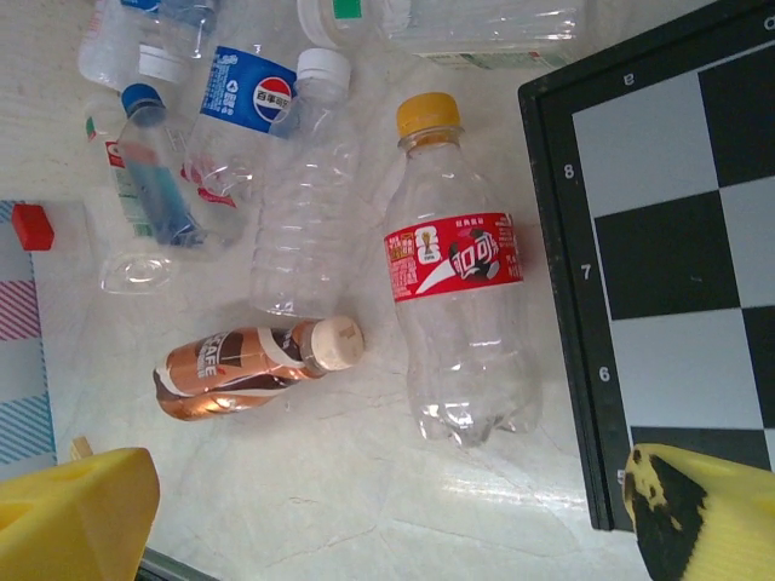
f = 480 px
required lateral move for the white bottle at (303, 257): Left.
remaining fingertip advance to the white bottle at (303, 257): 18.7 centimeters.
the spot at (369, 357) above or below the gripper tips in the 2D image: Above.
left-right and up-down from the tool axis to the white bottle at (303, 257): 4.8 centimeters left and 3.1 centimeters down.
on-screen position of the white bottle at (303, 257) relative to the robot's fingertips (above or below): Above.
